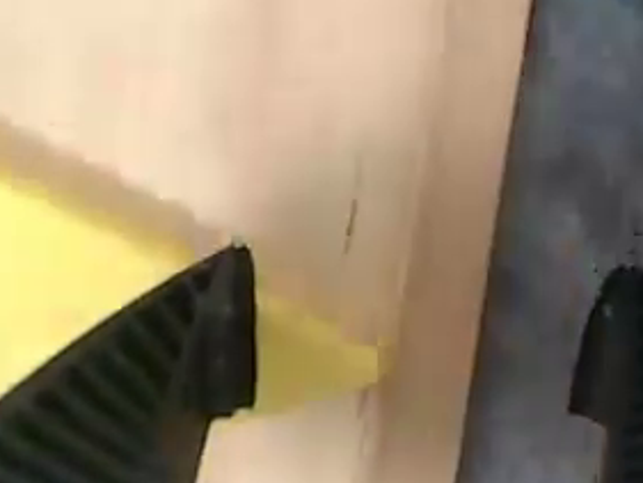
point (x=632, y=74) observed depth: 13.6 cm
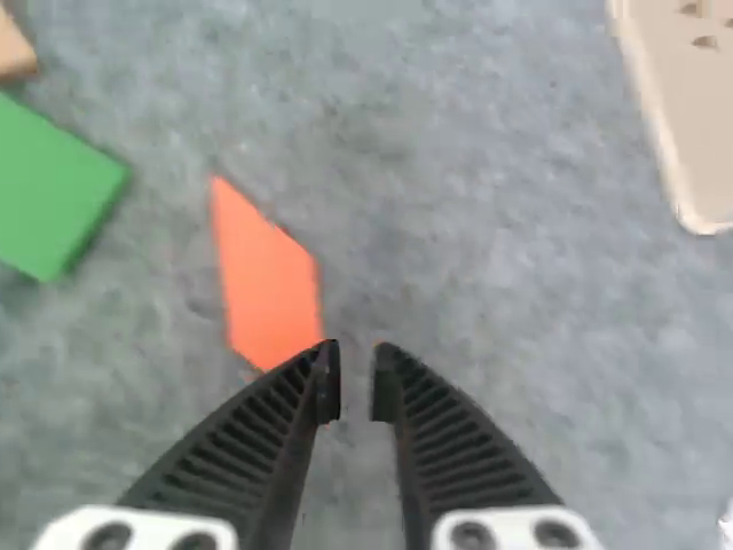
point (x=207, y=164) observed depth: 16.3 cm
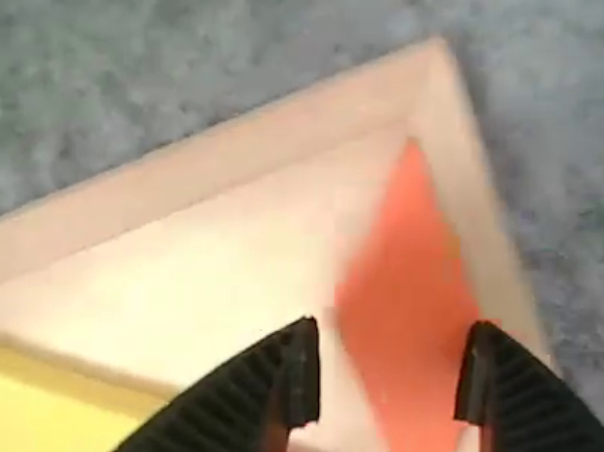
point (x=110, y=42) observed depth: 12.5 cm
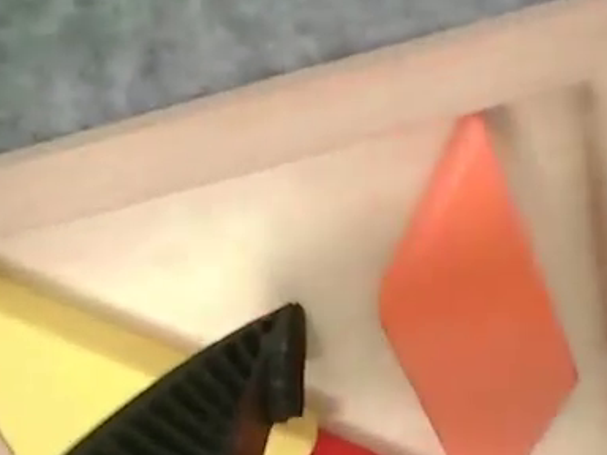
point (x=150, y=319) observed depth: 13.6 cm
